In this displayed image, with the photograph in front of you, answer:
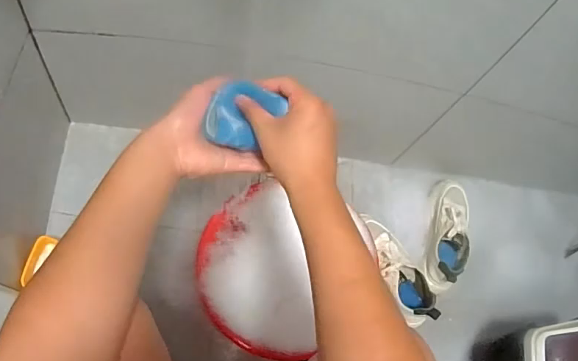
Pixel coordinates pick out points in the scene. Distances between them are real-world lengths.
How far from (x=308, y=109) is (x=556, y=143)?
2.406 feet

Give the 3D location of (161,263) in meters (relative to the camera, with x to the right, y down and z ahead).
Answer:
(-0.276, 0.179, 0.947)

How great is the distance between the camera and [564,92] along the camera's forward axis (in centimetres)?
77.2

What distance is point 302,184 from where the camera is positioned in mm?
448

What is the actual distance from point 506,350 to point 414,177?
47.1cm

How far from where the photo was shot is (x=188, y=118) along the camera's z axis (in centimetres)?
46.4

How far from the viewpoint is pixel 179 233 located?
3.202 feet

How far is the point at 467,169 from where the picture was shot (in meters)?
1.045

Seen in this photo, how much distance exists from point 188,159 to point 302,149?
0.116m

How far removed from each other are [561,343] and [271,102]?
2.388 feet

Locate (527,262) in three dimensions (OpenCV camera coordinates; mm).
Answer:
(644, 218, 1090)

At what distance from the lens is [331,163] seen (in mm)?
472

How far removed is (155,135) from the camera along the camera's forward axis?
43.4 cm

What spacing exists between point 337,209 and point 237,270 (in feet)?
1.383

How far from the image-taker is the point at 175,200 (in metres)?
1.007

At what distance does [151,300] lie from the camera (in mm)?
904

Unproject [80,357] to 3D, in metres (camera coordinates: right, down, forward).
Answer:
(-0.156, 0.133, 0.298)
